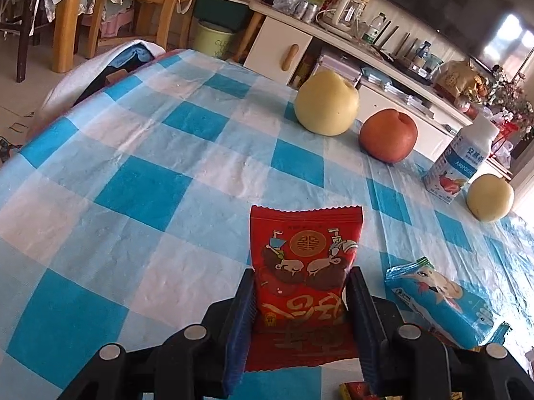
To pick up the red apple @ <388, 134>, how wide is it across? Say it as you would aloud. Seven centimetres.
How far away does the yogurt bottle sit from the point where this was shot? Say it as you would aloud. Thirty-five centimetres.
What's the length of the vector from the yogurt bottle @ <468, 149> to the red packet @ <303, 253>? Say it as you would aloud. Thirty-four centimetres.
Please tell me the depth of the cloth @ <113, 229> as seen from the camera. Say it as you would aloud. Fifteen centimetres.
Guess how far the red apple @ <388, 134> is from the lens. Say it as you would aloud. Thirty-six centimetres.
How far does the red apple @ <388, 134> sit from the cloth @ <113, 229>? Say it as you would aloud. Thirty-two centimetres.
